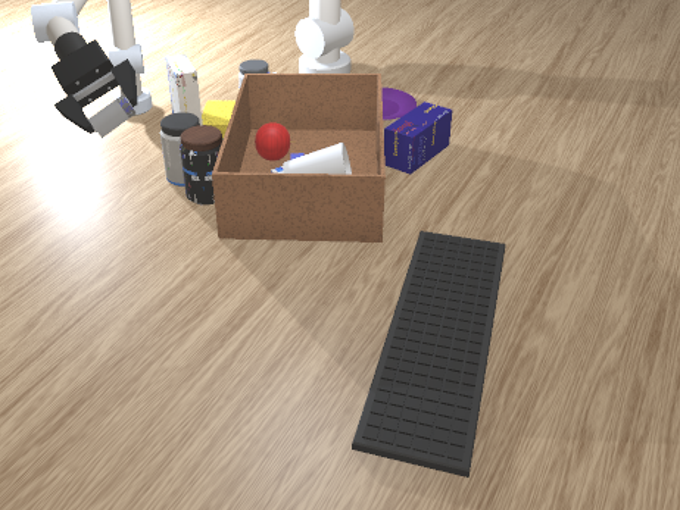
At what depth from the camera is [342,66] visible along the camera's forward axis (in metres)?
1.684

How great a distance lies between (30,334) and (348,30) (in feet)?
3.262

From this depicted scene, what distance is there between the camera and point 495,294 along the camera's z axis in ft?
3.541

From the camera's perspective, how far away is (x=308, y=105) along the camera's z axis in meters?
1.468

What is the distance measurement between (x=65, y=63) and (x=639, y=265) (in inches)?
35.56

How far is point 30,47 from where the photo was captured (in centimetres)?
187.6

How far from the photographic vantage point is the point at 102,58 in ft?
3.577

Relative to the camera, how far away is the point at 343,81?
143.7cm

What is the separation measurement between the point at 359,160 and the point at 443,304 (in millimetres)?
434

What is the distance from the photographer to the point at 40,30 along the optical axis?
116.9 centimetres

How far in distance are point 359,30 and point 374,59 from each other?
0.659ft

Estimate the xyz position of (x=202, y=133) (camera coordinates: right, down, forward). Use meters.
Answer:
(-0.228, -0.203, 1.241)

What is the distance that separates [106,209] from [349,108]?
506mm

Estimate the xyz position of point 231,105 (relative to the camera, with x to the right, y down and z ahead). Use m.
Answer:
(-0.218, -0.304, 1.513)

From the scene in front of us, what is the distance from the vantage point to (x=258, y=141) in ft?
4.472

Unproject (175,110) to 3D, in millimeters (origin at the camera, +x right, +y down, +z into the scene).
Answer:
(-310, -273, 1408)

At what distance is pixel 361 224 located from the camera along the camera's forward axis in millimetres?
1180
